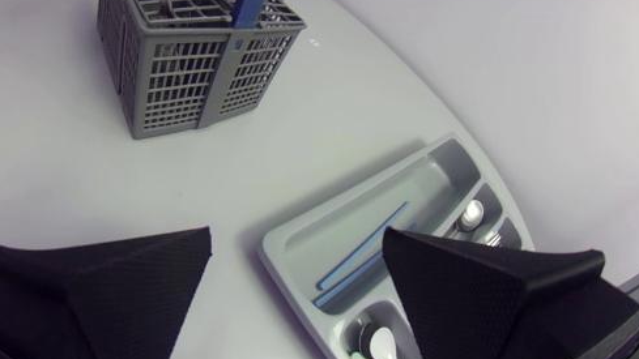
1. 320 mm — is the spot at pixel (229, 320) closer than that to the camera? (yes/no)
yes
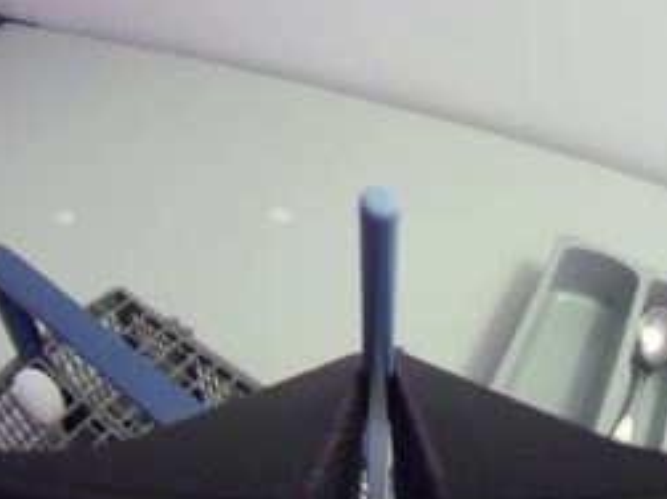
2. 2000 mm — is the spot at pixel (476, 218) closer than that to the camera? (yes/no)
yes
